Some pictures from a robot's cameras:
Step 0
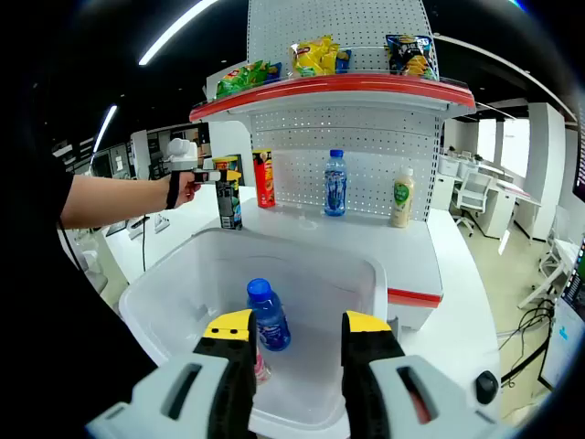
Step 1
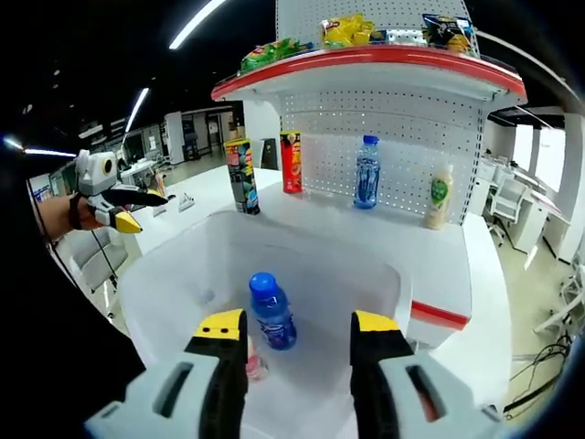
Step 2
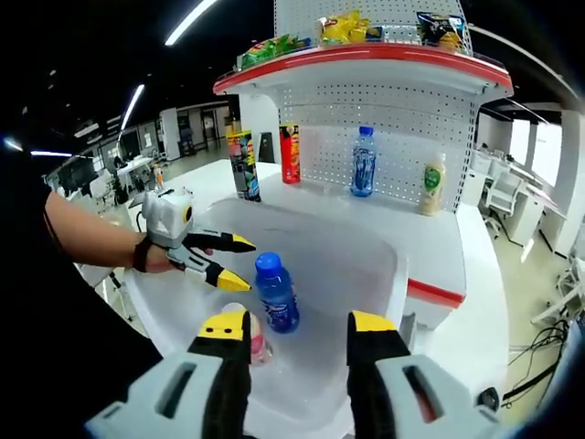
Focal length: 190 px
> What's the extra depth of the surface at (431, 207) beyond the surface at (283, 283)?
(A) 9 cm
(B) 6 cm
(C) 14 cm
C
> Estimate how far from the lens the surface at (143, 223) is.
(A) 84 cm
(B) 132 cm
A
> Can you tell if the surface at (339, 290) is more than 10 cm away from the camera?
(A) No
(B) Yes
B
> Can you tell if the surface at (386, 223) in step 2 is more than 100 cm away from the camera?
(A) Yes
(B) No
B
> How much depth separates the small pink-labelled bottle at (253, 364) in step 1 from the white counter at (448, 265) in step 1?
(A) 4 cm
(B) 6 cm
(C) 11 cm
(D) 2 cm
B
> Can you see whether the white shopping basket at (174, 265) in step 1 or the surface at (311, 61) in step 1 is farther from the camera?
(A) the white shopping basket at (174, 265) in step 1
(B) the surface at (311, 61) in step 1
A
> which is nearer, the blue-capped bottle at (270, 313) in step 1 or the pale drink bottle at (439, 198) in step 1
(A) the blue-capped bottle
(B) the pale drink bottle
A
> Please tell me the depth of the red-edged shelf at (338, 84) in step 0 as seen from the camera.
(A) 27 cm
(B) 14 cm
A
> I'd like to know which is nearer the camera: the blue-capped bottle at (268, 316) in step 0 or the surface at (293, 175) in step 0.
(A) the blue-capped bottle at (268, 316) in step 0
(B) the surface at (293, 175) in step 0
A
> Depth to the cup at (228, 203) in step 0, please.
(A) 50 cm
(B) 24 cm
A
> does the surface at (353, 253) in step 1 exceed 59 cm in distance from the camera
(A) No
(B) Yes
A
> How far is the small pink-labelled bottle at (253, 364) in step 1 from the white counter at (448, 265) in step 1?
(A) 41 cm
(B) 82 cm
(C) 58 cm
A
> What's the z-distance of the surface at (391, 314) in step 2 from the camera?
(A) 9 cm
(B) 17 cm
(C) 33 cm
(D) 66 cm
B
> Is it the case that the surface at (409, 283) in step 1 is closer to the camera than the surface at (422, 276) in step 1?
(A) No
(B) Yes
B
